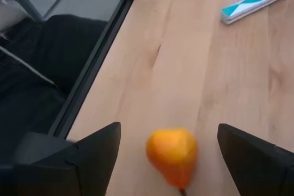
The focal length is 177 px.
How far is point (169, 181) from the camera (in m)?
0.109
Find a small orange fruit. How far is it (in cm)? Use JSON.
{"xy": [172, 152], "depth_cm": 9.9}
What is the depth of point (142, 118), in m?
0.143
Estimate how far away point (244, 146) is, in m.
0.080
